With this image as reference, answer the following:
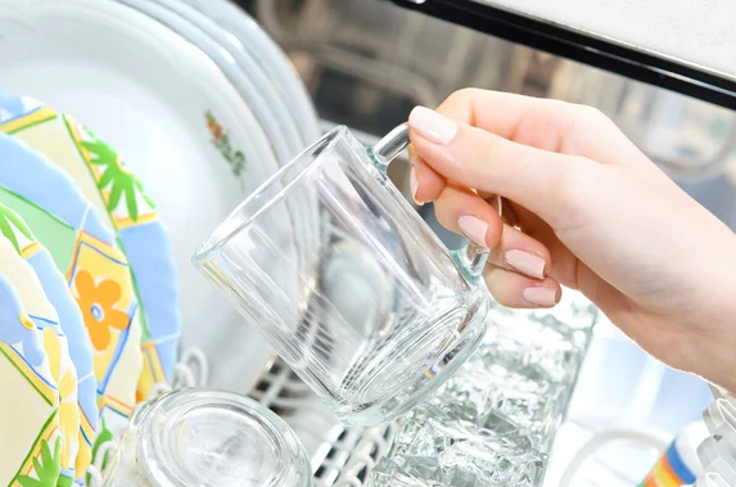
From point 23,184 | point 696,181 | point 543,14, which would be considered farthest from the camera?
point 696,181

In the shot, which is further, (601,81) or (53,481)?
(601,81)

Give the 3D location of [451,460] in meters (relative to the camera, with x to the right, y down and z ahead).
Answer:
(0.05, 0.13, 0.55)

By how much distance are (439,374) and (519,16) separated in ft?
1.23

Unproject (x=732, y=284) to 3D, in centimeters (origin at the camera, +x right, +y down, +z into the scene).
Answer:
(21, 2, 54)

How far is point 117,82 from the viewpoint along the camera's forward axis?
78 centimetres

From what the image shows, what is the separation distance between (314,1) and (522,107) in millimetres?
360

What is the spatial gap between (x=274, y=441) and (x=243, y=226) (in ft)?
0.38

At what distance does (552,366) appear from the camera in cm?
66

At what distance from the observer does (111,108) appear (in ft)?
2.57

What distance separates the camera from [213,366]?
30.5 inches

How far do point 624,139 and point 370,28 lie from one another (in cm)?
41

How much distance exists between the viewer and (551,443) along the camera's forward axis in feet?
1.96

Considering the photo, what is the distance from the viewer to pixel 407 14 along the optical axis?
905mm

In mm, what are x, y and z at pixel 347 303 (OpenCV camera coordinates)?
(-11, 32, 480)

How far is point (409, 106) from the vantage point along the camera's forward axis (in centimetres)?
96

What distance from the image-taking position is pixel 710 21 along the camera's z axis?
69 centimetres

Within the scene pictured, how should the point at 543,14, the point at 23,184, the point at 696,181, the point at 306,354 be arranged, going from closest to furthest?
the point at 306,354 → the point at 23,184 → the point at 543,14 → the point at 696,181

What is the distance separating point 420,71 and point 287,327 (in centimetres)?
52

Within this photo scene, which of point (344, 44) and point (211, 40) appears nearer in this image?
point (211, 40)

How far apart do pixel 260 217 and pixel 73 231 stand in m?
0.23

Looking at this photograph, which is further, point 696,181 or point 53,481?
point 696,181

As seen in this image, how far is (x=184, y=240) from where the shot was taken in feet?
2.63
